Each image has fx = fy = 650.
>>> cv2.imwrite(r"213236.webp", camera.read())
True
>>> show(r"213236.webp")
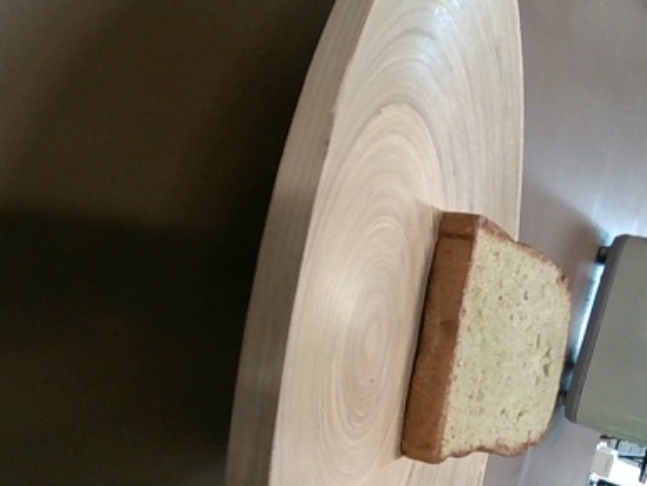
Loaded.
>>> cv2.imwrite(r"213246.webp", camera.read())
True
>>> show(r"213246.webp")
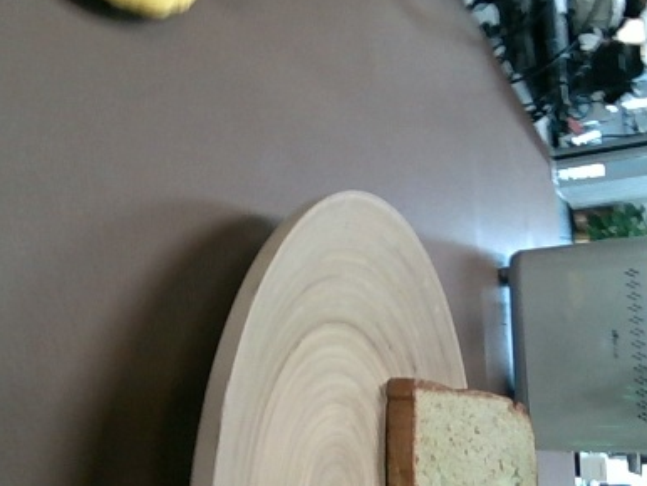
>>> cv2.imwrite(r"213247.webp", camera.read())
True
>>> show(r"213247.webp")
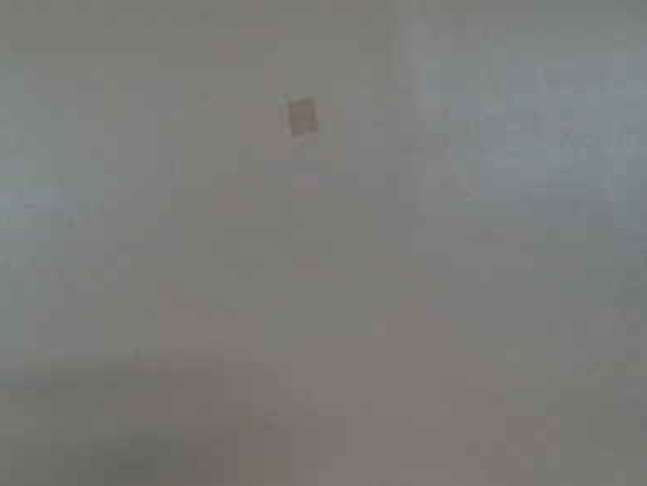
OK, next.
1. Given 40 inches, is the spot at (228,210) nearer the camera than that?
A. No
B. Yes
B
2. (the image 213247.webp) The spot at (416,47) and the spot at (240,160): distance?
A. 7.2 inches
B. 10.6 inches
A
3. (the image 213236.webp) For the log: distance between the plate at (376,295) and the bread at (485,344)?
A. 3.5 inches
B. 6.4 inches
A
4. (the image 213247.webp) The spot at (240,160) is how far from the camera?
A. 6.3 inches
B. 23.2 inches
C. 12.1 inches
B
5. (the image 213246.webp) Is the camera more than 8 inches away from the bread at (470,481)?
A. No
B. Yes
B
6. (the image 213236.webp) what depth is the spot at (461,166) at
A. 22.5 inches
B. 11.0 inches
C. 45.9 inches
B
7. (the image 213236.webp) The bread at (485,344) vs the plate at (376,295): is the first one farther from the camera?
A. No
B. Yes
B
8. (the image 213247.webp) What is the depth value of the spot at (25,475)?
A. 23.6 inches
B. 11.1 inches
A
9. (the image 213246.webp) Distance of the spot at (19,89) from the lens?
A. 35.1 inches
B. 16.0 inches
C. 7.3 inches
C
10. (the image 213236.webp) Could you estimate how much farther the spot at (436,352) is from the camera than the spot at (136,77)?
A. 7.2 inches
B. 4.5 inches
B
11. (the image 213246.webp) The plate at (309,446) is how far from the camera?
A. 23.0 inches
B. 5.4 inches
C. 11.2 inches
C
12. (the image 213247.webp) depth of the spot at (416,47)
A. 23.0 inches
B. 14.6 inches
A
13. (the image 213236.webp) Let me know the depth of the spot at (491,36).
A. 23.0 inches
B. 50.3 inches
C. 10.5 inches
C
